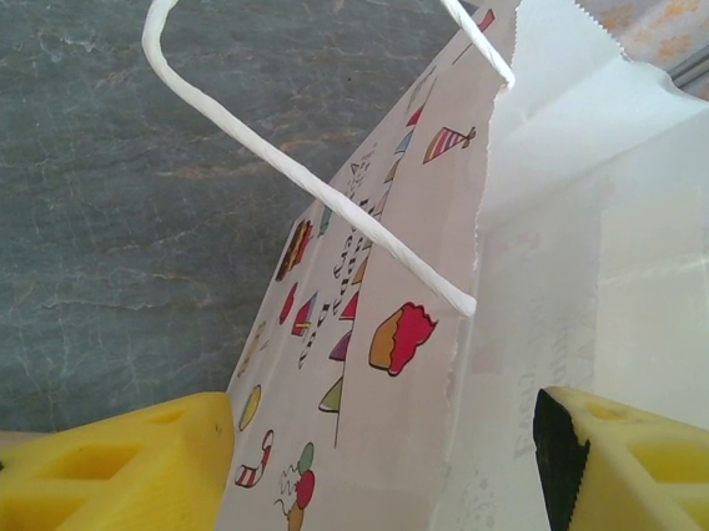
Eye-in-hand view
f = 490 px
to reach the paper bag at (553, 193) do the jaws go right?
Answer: yes
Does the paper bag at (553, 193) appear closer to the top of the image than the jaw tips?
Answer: yes
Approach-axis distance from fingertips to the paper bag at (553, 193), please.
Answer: 19.0 cm
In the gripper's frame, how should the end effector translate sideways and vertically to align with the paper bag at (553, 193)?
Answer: right 9.7 cm, then down 2.8 cm
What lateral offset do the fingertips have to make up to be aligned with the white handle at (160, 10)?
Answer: left 4.7 cm
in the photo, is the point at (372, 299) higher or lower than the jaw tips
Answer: higher
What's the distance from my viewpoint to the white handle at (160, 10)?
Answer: 10.3 cm
